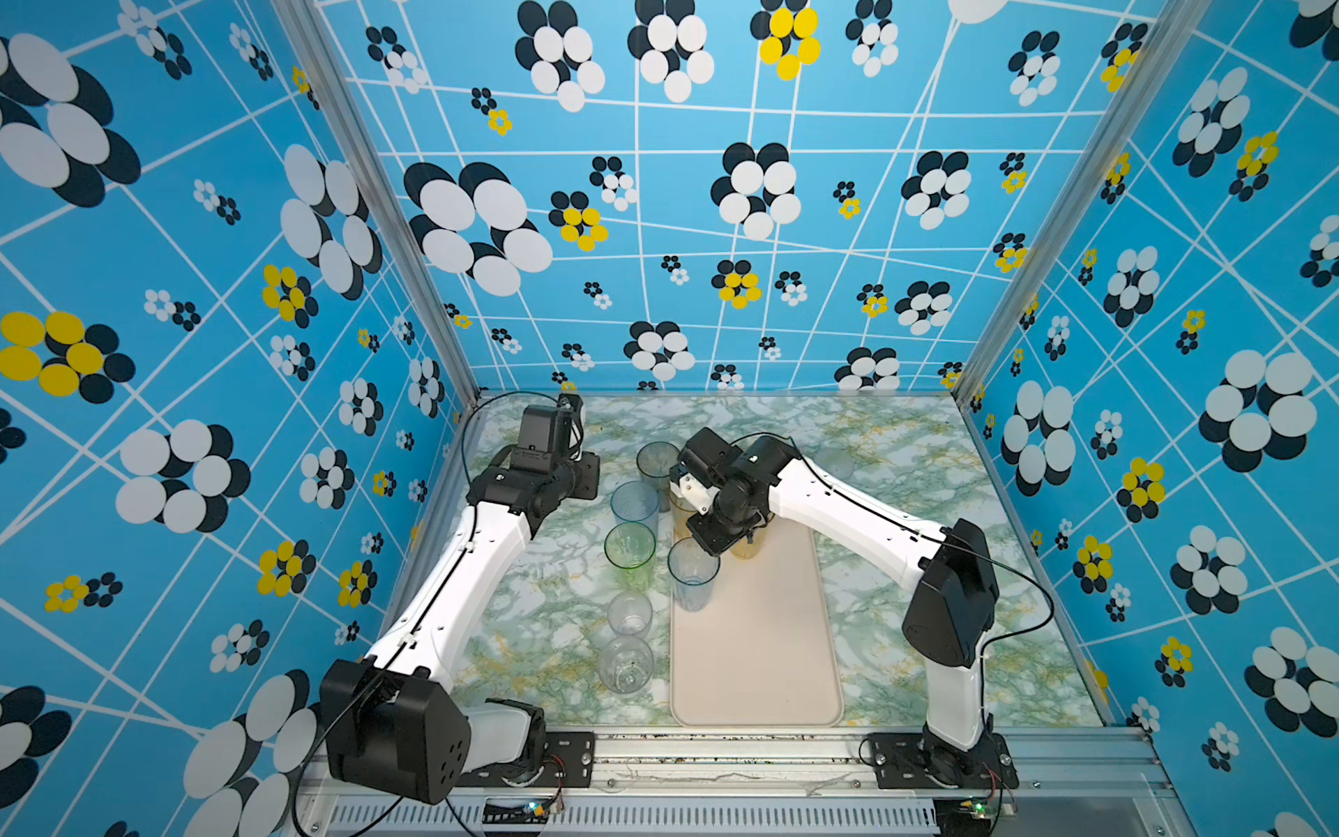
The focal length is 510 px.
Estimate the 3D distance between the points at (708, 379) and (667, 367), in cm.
10.8
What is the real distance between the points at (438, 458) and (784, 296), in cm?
83.0
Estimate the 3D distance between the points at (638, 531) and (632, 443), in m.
0.325
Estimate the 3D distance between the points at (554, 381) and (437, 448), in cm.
30.2
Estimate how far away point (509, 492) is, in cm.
54.9
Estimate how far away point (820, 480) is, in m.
0.570
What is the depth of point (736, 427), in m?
1.166
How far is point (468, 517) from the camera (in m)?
0.526
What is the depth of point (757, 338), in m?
1.159
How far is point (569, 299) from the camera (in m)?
1.080
